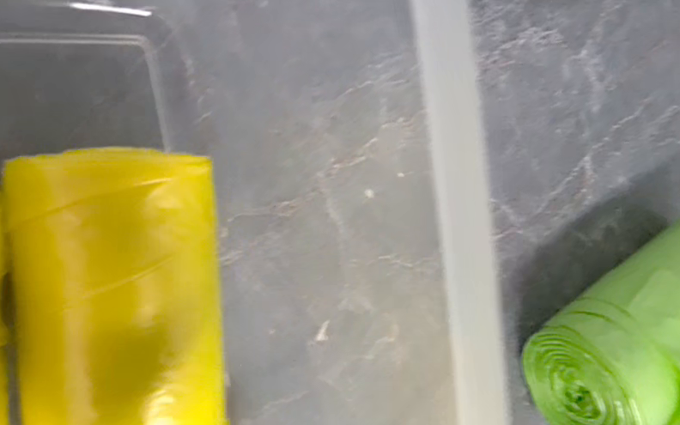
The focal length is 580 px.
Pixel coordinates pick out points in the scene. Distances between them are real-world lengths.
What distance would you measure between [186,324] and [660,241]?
23.5 centimetres

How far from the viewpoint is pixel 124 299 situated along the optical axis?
10.6 centimetres

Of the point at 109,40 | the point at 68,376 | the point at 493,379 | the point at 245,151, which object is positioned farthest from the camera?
the point at 493,379

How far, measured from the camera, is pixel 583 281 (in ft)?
0.903

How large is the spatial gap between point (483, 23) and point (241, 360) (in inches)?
5.95

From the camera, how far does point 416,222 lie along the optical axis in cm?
21.8

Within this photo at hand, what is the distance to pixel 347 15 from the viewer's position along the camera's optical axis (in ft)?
0.643

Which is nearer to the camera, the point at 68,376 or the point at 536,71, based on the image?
the point at 68,376

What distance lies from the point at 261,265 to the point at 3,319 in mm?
85

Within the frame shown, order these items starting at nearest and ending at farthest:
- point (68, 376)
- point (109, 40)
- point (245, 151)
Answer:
1. point (68, 376)
2. point (109, 40)
3. point (245, 151)

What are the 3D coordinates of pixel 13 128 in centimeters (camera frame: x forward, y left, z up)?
(13.9, 8.5, 2.1)

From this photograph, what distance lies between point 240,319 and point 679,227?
21.1 cm

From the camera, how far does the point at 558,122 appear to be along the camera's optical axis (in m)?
0.261

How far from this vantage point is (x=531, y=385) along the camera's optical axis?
0.254 meters

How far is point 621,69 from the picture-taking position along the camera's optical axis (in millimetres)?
285

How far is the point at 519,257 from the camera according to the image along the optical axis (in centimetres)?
25.1

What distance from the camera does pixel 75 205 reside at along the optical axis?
10.1 centimetres

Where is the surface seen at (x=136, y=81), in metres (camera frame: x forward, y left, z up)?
(0.157, 0.058, 0.035)

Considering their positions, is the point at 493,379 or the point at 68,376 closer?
the point at 68,376

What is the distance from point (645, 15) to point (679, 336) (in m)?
0.143

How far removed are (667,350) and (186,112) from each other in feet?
0.628

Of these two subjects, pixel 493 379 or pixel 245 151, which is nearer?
pixel 245 151

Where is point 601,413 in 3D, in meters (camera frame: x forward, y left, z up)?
(0.230, -0.094, -0.069)
